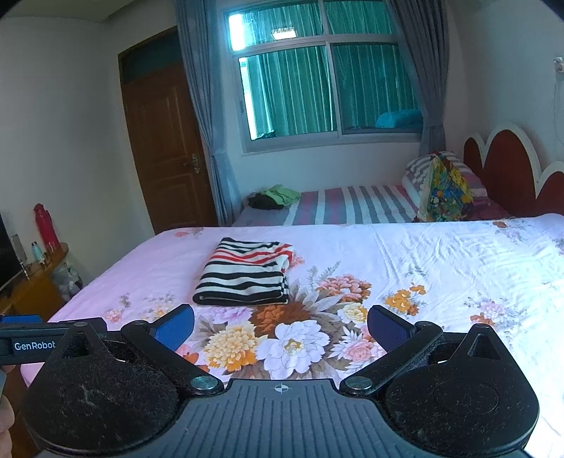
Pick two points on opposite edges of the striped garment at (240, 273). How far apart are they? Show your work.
Real span ≈ 14.0 cm
Opposite edges: (203, 270), (285, 277)
Apparent span = √((285 − 203)² + (277 − 270)²) = 82 px
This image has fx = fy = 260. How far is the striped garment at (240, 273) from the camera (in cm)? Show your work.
Distance from the camera = focal length × real span ÷ apparent span = 260 × 14.0 ÷ 82 = 44.4 cm
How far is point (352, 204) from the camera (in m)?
1.882
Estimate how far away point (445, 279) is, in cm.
42.7
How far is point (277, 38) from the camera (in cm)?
186.3
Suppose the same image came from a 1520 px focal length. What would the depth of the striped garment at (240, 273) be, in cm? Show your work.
Distance from the camera = focal length × real span ÷ apparent span = 1520 × 14.0 ÷ 82 = 259.5 cm
